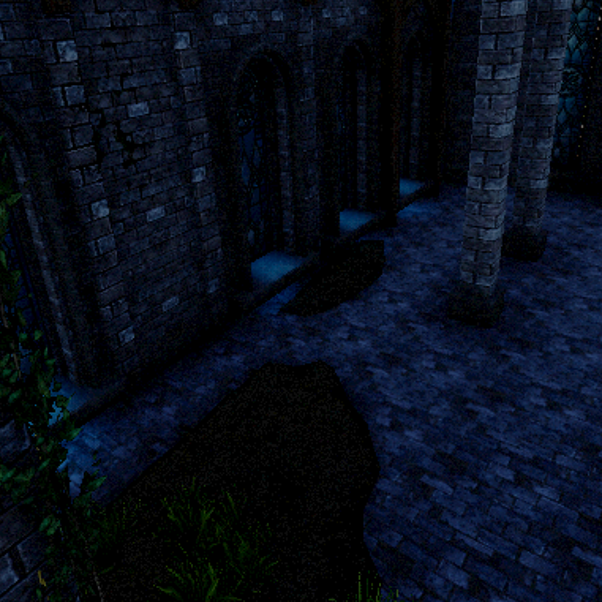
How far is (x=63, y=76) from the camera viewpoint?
5388 millimetres

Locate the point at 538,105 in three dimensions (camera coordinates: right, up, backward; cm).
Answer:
(446, 378, -978)

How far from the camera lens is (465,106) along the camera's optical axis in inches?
594

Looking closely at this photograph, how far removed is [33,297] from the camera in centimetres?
634

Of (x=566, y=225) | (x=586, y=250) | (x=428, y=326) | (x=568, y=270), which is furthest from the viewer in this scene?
(x=566, y=225)

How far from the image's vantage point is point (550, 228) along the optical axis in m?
12.7

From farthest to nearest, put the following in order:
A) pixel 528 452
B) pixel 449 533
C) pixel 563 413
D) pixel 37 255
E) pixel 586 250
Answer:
pixel 586 250 > pixel 563 413 > pixel 528 452 > pixel 37 255 > pixel 449 533

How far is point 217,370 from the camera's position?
26.7ft

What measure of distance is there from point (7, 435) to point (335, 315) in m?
7.67

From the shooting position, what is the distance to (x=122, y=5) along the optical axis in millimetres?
5802

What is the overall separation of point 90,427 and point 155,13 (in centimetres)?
576

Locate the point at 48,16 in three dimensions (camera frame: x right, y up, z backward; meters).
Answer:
(-2.82, 3.17, -5.05)

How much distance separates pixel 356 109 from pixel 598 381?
7240 mm

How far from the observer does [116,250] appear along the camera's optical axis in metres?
6.67

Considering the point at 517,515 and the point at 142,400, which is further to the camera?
the point at 142,400

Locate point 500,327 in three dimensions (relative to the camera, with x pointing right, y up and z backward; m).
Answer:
(3.27, -0.38, -8.98)

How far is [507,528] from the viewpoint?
5723mm

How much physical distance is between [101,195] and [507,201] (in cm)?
1183

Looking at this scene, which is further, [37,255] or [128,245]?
[128,245]

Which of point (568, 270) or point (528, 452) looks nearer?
point (528, 452)

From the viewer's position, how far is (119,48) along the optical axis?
5931 millimetres

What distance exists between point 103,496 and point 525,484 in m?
4.82

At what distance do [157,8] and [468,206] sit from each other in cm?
553
